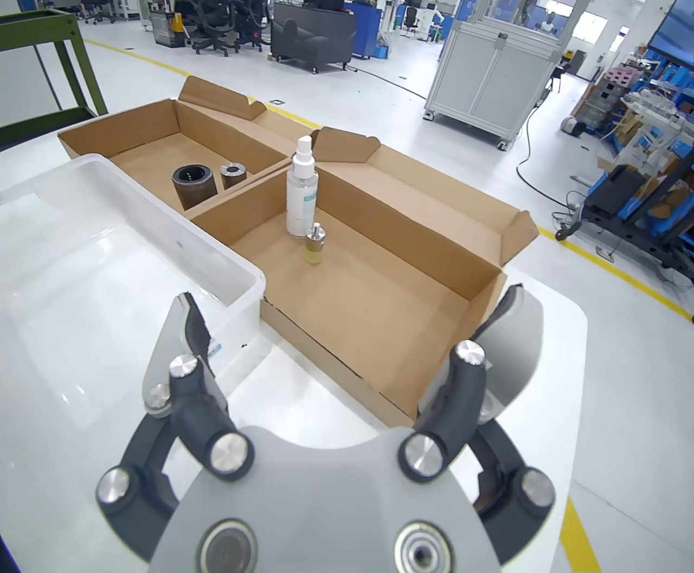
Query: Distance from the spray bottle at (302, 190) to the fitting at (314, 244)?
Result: 6.9 cm.
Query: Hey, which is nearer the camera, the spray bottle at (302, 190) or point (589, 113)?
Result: The spray bottle at (302, 190).
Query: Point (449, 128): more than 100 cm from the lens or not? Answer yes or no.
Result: Yes.
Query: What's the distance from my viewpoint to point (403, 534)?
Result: 4.5 cm.
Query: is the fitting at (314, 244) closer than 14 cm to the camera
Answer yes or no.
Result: No.
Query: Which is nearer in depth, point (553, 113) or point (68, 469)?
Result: Point (68, 469).
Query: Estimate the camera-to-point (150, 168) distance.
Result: 44.6 cm.
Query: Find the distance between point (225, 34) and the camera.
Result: 330.3 cm.
